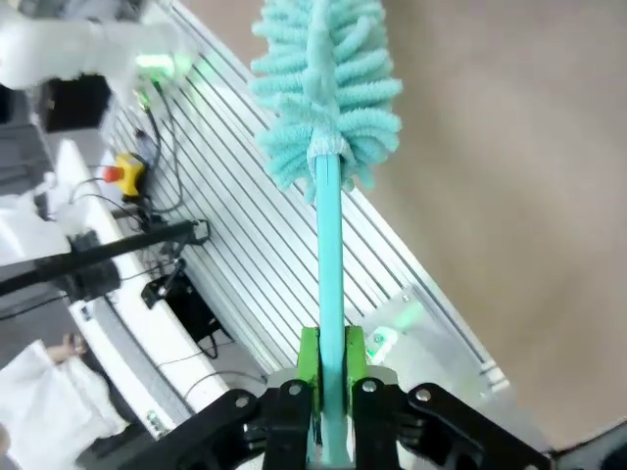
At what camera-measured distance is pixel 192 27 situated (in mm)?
605

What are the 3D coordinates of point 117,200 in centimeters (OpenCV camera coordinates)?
(-49.2, -10.8, 79.6)

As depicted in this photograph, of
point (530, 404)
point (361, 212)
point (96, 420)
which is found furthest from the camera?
point (96, 420)

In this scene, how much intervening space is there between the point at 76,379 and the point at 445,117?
152.3cm

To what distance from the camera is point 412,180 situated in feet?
1.128

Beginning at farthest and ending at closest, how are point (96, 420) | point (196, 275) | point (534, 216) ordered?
1. point (96, 420)
2. point (196, 275)
3. point (534, 216)

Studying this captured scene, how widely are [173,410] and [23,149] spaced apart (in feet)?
15.147

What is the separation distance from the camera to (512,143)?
284 millimetres

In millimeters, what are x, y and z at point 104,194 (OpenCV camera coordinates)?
(-521, -122, 778)

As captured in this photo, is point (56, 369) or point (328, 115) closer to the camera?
point (328, 115)

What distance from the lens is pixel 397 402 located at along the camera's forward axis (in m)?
0.099

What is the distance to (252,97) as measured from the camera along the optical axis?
577 millimetres

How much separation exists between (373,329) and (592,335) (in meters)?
0.344

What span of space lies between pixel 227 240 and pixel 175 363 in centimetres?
31.4

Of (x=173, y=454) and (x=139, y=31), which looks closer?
(x=173, y=454)

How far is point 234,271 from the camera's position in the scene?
0.705 meters

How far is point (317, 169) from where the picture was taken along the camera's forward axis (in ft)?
0.432

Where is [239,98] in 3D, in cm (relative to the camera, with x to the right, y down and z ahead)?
(-13.0, -26.0, 59.1)

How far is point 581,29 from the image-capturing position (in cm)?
21.3

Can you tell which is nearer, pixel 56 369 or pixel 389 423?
pixel 389 423

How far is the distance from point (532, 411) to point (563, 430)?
5.9cm

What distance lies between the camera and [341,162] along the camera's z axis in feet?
0.451

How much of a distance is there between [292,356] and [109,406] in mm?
967
